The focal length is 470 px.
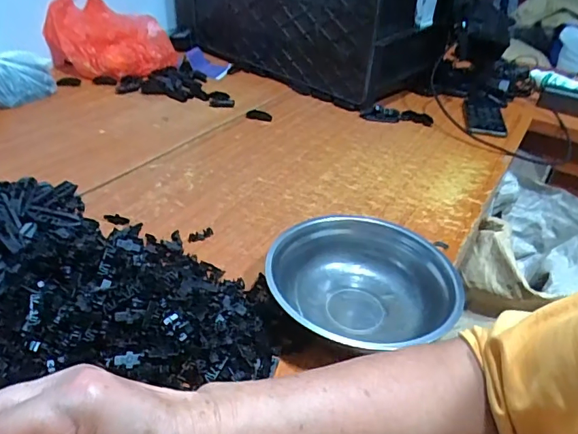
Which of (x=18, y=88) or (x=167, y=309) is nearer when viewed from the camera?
(x=167, y=309)

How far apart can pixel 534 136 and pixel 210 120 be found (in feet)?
2.45

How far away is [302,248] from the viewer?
57.5 centimetres

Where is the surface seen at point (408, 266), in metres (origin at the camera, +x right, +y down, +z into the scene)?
(0.139, 0.057, 0.553)

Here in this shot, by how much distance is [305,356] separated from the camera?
1.580 feet

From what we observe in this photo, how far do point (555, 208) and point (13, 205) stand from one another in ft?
3.27

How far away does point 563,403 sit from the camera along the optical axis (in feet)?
0.90

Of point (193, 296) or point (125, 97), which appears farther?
point (125, 97)

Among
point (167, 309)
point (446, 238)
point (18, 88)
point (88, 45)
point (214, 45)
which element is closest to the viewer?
point (167, 309)

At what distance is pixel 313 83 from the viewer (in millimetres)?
1173

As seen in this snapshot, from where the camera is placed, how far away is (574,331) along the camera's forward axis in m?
0.28

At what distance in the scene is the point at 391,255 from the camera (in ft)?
1.87

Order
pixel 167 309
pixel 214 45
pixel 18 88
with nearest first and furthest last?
pixel 167 309, pixel 18 88, pixel 214 45

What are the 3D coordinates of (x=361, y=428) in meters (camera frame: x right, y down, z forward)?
(0.046, 0.133, 0.300)

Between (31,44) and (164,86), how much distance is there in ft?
1.13

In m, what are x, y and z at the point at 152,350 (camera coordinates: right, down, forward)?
(-0.126, 0.123, 0.433)

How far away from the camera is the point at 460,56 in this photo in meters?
1.33

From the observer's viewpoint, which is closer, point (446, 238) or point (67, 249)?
point (67, 249)

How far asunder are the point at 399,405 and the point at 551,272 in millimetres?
669

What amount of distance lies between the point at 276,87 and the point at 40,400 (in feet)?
3.48

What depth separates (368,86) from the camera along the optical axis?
1076 mm

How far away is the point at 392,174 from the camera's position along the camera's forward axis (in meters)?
0.83

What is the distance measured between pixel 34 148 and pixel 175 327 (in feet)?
1.82
